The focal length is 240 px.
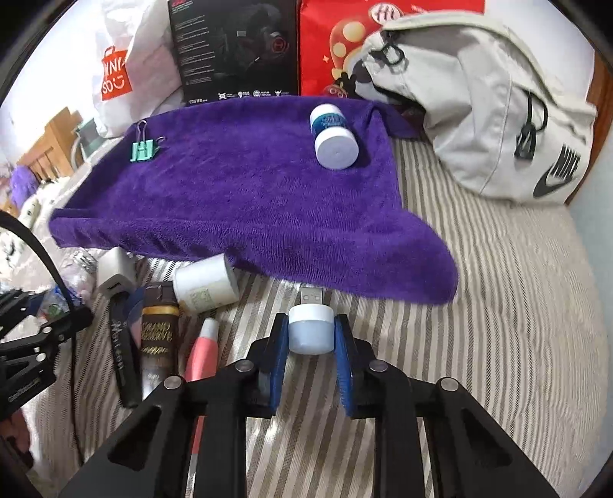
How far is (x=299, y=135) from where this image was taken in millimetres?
228

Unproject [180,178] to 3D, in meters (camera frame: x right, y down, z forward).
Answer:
(-0.129, -0.081, 0.196)

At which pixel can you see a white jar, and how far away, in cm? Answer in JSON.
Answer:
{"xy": [205, 284], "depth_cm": 11.4}

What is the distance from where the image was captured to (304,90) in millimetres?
269

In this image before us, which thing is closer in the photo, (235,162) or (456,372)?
(456,372)

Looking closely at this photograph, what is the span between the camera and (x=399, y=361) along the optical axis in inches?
4.55

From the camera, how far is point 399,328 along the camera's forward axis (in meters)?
0.126

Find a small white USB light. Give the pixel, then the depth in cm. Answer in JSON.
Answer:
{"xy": [310, 330], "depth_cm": 10.8}

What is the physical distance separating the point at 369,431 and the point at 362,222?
12.9cm

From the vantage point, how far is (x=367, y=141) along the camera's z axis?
0.206 meters

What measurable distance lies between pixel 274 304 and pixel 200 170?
0.158 meters

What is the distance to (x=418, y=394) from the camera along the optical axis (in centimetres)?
6.3

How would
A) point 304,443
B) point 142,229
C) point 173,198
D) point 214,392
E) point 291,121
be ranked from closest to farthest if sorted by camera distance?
point 214,392, point 304,443, point 142,229, point 173,198, point 291,121

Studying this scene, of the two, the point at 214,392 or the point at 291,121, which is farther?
the point at 291,121

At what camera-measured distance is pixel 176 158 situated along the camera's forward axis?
21.8 centimetres

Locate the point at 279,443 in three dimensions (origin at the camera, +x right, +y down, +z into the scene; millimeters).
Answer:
(-16, 92, 92)

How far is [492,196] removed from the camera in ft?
0.587

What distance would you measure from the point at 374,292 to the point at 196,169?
199 millimetres

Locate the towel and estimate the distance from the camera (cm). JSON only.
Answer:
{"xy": [245, 199], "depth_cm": 17.6}

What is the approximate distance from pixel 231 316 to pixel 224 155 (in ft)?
0.553

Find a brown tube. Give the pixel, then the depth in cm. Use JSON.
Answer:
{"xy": [159, 337], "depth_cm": 9.6}

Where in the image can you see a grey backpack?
(494, 104)
